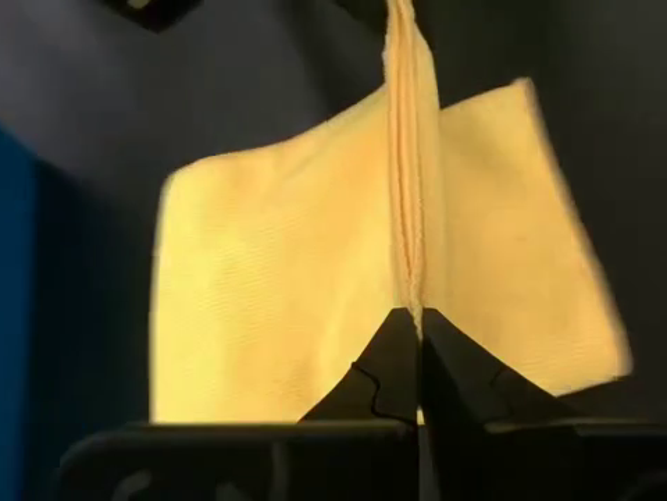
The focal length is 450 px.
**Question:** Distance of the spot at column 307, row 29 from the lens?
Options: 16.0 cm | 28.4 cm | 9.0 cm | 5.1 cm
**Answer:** 28.4 cm

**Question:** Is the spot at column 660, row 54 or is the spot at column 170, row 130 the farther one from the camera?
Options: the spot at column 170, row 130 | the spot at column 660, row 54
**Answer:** the spot at column 170, row 130

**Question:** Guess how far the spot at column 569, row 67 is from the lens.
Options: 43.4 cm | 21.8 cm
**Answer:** 21.8 cm

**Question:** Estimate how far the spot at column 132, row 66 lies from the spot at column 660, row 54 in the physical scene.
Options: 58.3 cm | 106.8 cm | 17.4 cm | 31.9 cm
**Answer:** 31.9 cm

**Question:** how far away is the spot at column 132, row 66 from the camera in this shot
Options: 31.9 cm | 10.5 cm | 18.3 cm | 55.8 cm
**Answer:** 31.9 cm

